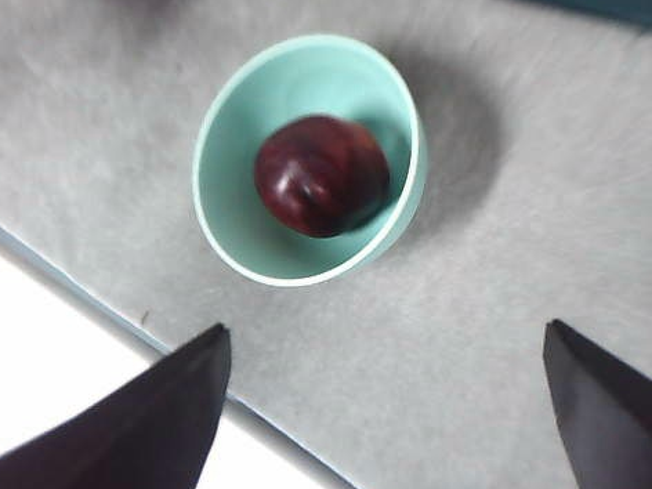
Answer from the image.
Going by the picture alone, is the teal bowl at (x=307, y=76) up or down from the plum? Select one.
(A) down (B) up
B
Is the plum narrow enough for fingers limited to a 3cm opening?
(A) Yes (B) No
B
